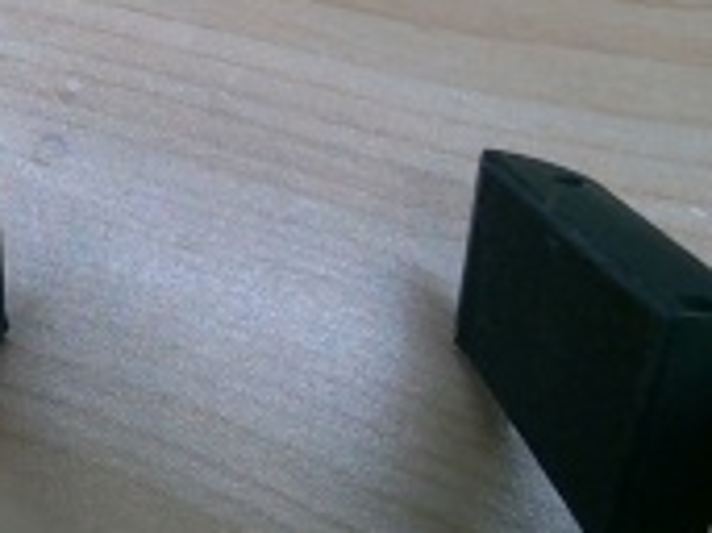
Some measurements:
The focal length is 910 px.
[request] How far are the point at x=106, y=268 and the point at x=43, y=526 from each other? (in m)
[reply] 0.032
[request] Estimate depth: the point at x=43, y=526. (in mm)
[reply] 99
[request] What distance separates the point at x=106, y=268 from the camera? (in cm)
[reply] 11.3
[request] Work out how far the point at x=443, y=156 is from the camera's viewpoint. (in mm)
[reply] 130
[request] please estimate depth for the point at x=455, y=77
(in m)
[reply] 0.135
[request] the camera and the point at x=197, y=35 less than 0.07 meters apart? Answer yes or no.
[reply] no
